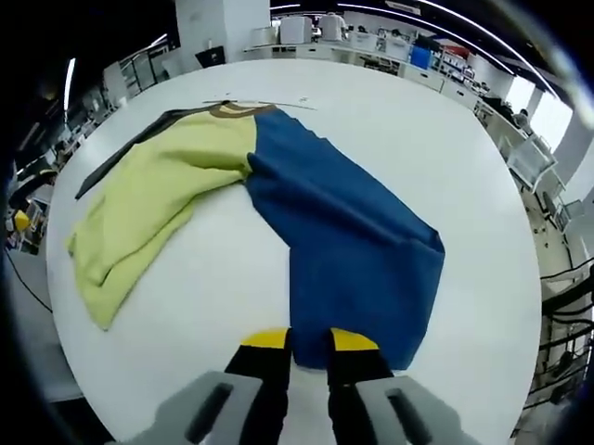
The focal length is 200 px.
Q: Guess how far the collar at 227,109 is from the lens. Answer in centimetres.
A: 27.4
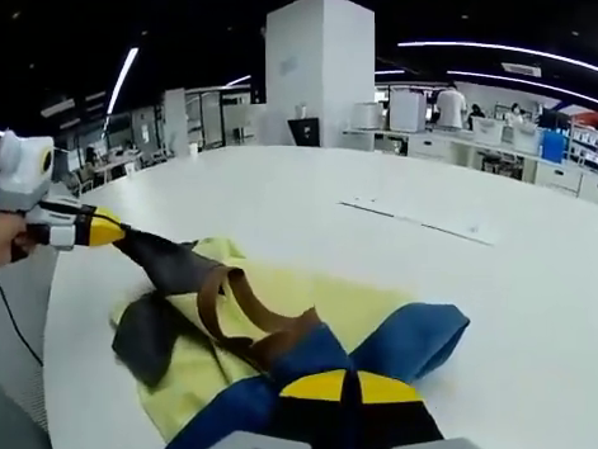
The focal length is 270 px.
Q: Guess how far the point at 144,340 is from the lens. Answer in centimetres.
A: 19.5
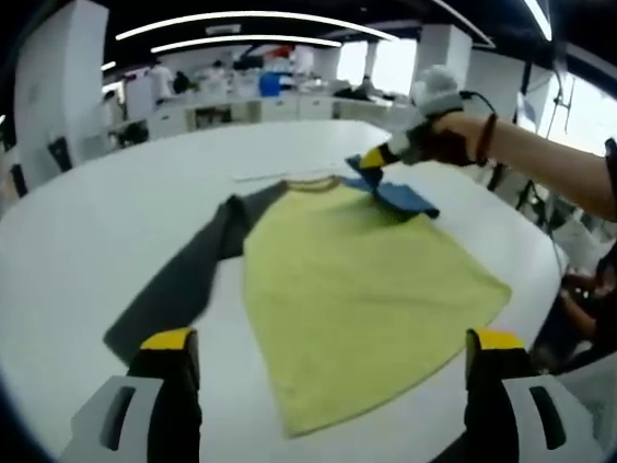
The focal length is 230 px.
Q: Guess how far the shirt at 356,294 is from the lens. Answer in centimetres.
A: 27.1
